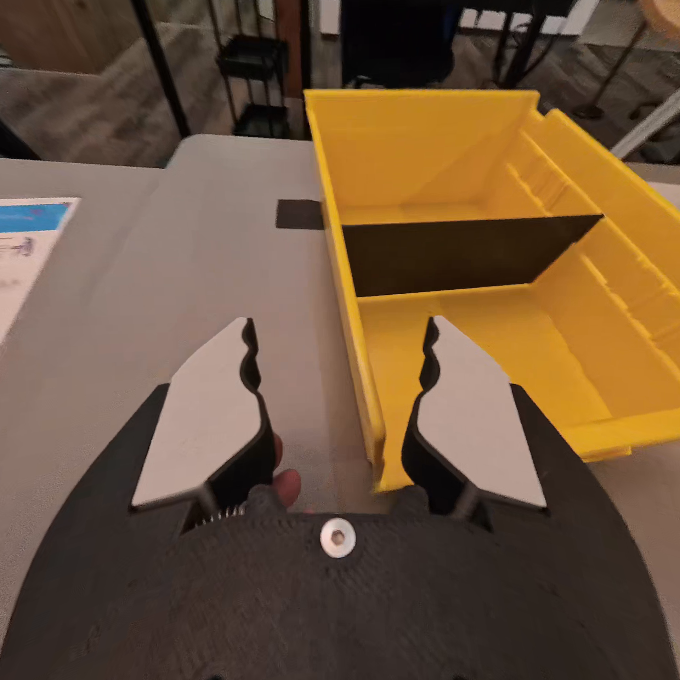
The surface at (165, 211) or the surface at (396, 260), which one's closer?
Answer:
The surface at (396, 260).
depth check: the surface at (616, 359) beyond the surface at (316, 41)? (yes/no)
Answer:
No.
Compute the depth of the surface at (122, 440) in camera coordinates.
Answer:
0.070 m.
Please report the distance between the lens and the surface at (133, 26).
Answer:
2.419 m.
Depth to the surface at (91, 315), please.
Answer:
0.233 m.
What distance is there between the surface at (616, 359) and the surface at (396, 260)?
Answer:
0.173 m.
